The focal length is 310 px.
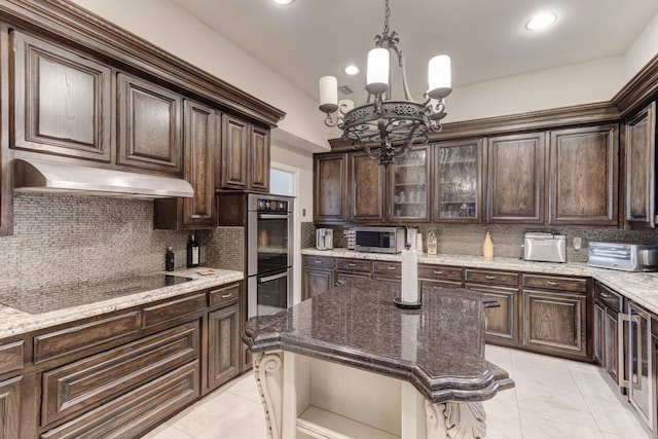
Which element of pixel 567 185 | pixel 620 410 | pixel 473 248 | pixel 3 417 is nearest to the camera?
pixel 3 417

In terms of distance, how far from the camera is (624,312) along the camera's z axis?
7.51ft

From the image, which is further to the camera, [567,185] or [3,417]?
[567,185]

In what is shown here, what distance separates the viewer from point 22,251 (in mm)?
1901

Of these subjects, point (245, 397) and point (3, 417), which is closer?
point (3, 417)

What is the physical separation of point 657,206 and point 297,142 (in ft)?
11.7

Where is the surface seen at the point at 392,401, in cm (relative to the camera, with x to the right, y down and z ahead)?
(29, 82, 140)

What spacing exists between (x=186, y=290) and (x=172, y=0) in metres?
2.24

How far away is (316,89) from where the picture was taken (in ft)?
13.1

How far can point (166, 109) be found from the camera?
239cm

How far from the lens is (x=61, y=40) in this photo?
1.79 meters

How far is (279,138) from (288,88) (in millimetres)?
600

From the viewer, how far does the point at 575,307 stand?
3002 millimetres

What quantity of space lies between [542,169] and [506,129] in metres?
0.58

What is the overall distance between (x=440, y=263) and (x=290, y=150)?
97.3 inches

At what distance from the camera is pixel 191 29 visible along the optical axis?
262cm

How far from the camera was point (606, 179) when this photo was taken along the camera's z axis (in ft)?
10.2

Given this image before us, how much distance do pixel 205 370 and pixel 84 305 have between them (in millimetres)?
1070

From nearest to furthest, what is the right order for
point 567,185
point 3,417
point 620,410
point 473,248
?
point 3,417 < point 620,410 < point 567,185 < point 473,248

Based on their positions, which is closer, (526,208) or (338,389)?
(338,389)

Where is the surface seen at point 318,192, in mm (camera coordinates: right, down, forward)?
(-165, -407, 4730)

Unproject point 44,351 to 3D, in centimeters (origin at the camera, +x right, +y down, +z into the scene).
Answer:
(-141, 65, 154)

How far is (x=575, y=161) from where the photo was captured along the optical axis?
3.24m
